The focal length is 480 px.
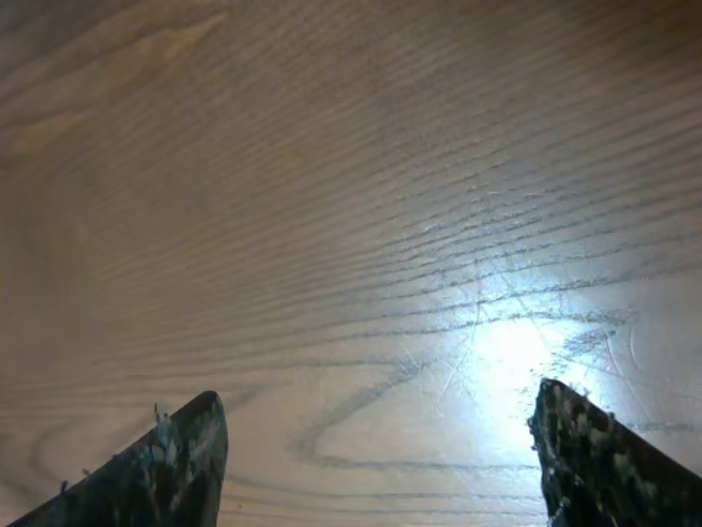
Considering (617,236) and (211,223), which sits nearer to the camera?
(617,236)

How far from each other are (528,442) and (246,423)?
0.553ft

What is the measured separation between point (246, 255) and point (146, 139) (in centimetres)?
8.0

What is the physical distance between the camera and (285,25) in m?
0.199

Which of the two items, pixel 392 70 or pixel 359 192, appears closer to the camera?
pixel 392 70

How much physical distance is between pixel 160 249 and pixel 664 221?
0.249m

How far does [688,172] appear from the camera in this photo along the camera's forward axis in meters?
0.157

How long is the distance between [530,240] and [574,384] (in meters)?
0.067

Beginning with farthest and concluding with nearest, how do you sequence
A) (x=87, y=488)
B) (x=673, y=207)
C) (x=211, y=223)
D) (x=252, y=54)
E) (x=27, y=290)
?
(x=27, y=290) → (x=211, y=223) → (x=252, y=54) → (x=673, y=207) → (x=87, y=488)

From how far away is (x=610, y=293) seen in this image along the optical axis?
181 millimetres

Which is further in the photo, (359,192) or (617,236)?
(359,192)

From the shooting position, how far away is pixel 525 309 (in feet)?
0.651

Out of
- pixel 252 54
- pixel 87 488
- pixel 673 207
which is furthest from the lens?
pixel 252 54

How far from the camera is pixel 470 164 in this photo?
18.8 cm

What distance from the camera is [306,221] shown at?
229 mm

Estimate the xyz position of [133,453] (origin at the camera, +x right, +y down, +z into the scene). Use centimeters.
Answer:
(-3.2, 2.8, 7.1)

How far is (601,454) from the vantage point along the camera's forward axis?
67mm

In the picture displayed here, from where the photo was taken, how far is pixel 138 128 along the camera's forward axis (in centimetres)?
25.2

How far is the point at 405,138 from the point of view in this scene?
0.640 feet

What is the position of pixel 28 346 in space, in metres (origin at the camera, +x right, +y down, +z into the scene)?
(-0.248, 0.064, 0.372)

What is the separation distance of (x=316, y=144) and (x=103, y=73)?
127mm

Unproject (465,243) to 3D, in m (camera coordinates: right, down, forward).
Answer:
(0.049, -0.008, 0.199)

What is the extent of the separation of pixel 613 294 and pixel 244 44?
0.187m
